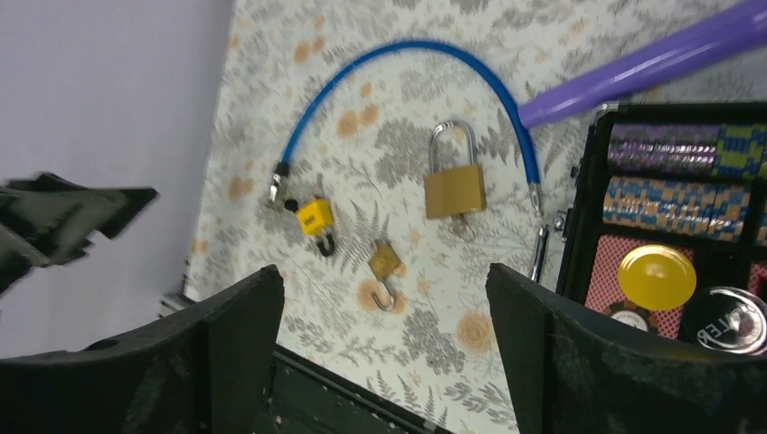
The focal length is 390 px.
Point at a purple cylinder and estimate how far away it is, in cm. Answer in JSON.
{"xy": [731, 32], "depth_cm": 27.9}
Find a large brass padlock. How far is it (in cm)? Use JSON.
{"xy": [454, 185], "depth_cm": 42.0}
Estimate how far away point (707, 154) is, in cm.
27.1
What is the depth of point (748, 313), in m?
0.265
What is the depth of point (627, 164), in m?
0.305
